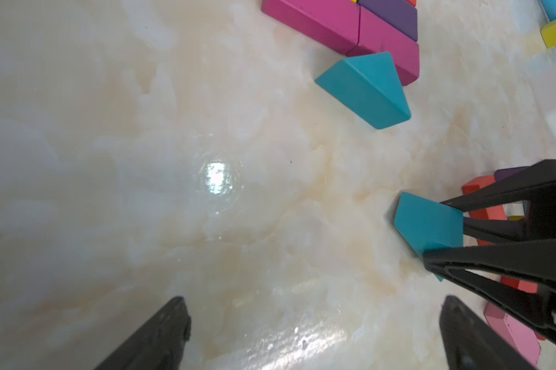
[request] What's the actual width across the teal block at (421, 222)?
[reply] 4.3 centimeters
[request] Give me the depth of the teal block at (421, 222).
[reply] 17.3 centimeters
